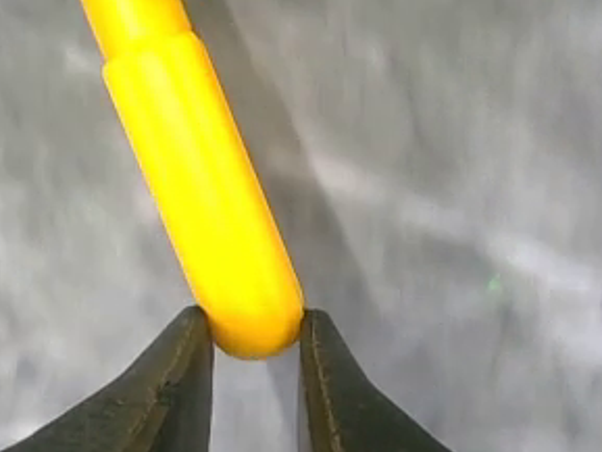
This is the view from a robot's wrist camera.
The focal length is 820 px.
**Question:** Would you say point (167, 138) is behind point (586, 38), depth-wise, from the camera's view? True or false?
**Answer:** false

**Question:** Give the depth of point (182, 98) relative to the camera. (in cm) A rough figure will do. Just the number.
**Answer:** 13

**Question:** Depth to point (359, 313), please. (in cm) A rough figure will do. Just the number.
**Answer:** 17

**Question:** Tell me how far into the scene point (151, 5) sits, measured from the camera. (in cm) A rough figure will do. Just the number.
**Answer:** 13

**Question:** Give me the direct distance from point (586, 38) to point (151, 5). (in cm) A rough figure will do. Just the number.
**Answer:** 8

